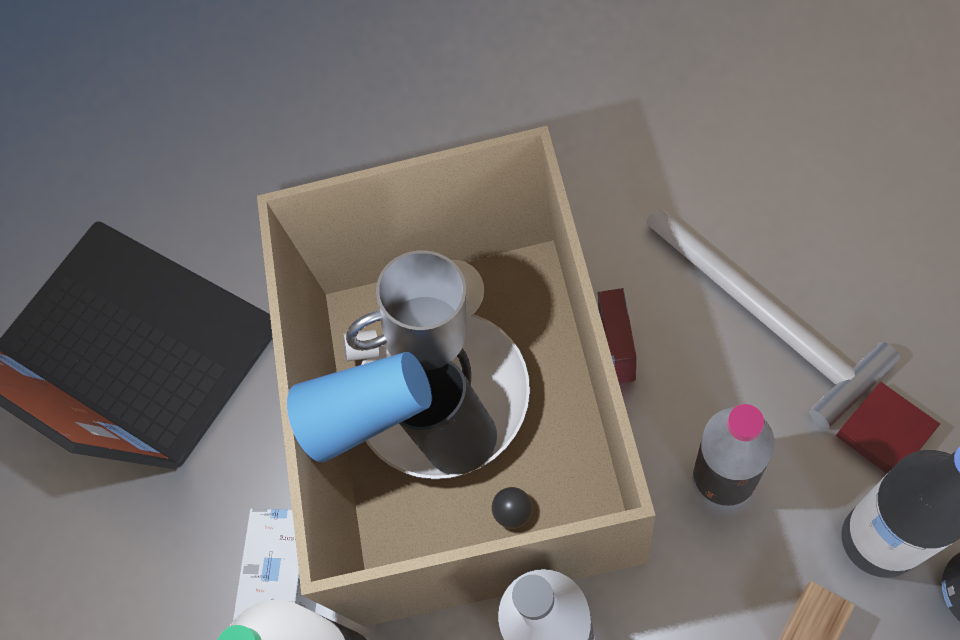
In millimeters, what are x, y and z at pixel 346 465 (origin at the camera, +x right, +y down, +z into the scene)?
(-146, 159, 1050)

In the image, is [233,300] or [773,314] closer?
[773,314]

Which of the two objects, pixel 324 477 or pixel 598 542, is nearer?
pixel 598 542

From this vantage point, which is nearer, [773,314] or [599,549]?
[599,549]

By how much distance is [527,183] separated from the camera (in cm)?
102.8

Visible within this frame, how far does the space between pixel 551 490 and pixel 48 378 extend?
2.025 ft

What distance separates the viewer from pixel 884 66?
1.193 metres

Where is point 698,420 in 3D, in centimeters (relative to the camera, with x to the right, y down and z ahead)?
(23.6, 10.9, 104.0)

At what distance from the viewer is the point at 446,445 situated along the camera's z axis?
941 mm

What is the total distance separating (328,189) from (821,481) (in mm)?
589

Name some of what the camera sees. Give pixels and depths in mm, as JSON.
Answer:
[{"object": "laptop", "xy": [127, 353], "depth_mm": 1152}, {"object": "mug", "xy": [461, 429], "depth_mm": 932}]

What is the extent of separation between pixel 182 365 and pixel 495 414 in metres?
0.379

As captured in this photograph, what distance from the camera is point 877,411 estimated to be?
99.7 centimetres

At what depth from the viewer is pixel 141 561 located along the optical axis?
105.7 centimetres

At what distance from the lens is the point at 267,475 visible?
3.540 ft

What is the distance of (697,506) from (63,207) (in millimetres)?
890

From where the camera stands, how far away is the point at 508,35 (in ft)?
4.232

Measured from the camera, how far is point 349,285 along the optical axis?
1.152 m
